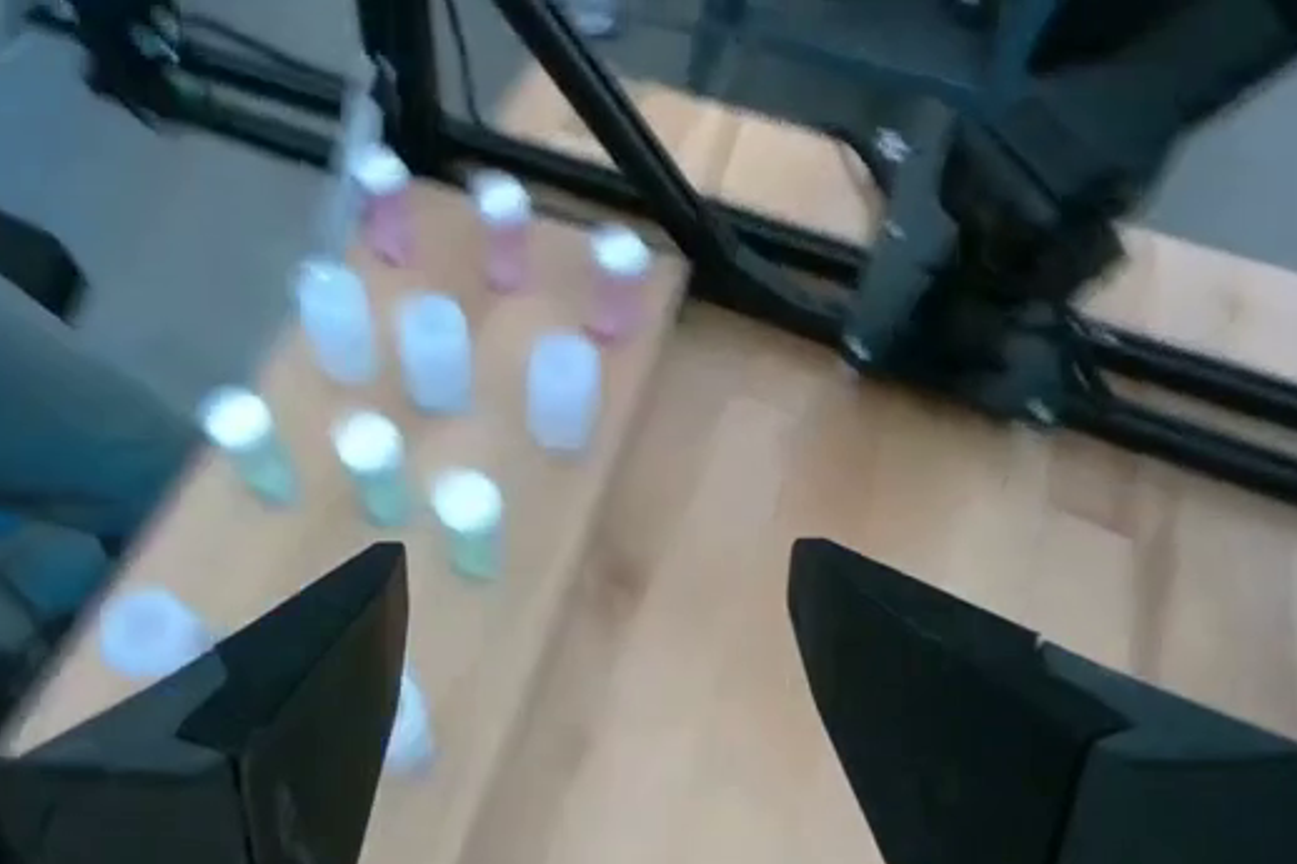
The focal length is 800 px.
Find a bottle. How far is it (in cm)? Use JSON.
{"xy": [331, 294], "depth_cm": 39.7}
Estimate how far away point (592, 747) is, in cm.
38.7
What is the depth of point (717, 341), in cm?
51.6
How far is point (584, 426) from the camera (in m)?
0.412
